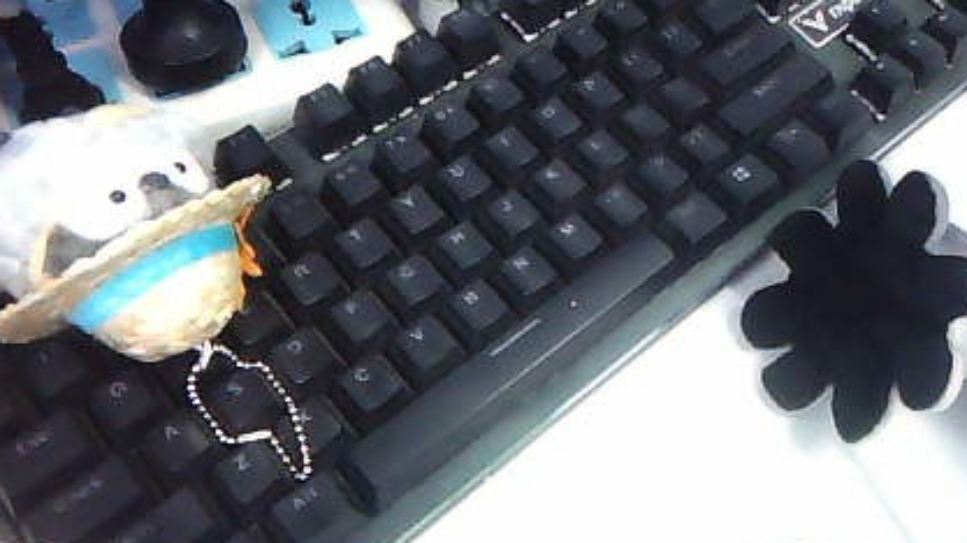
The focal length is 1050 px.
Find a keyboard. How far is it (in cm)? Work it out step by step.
Location: (509, 200)
Edge pixels: (429, 33), (617, 366)
Span in the image = √((617 − 429)² + (366 − 33)²) = 382 px
True span ≈ 13.1 cm
Depth = focal length × true span ÷ span in the image = 1050 × 13.1 ÷ 382 = 36.0 cm
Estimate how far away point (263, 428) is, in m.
0.29
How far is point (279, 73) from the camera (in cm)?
37.1
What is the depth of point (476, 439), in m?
0.30
